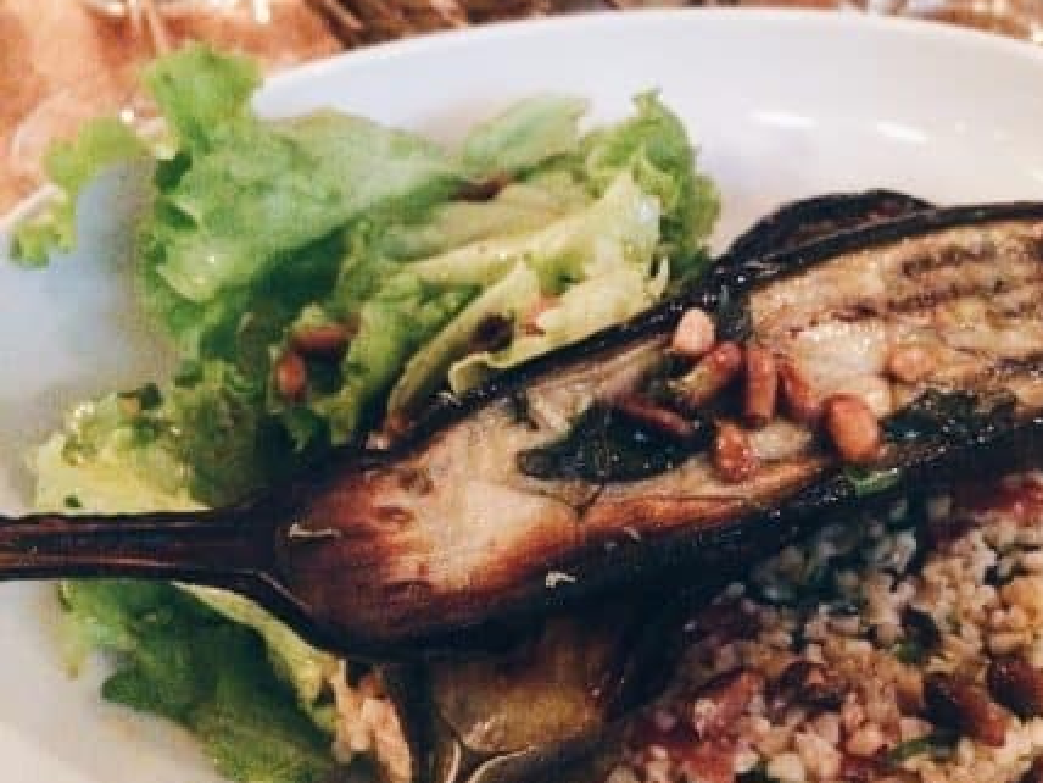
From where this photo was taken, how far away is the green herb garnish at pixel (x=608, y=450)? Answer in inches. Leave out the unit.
18.6
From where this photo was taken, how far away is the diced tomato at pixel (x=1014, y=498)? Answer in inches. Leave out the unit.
19.6
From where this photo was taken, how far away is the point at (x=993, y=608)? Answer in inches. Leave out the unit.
19.0
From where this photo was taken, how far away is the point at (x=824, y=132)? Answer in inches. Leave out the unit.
22.9
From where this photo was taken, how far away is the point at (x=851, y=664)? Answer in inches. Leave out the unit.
18.6
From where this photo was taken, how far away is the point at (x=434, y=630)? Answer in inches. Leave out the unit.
17.6
